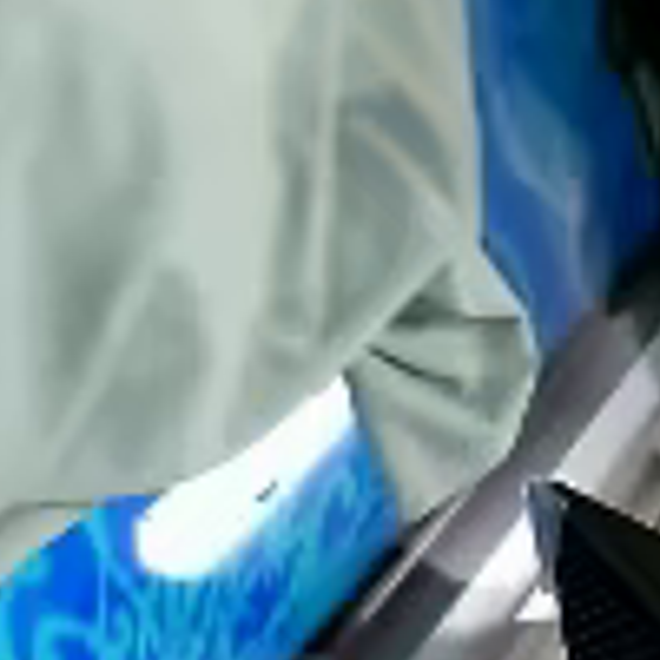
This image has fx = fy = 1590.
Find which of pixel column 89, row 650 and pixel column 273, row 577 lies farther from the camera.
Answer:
pixel column 273, row 577
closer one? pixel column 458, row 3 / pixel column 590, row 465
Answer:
pixel column 458, row 3
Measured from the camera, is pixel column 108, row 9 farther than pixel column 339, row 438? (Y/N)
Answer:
N
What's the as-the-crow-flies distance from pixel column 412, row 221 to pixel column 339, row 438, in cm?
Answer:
9.8
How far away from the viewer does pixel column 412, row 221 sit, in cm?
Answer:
54.3
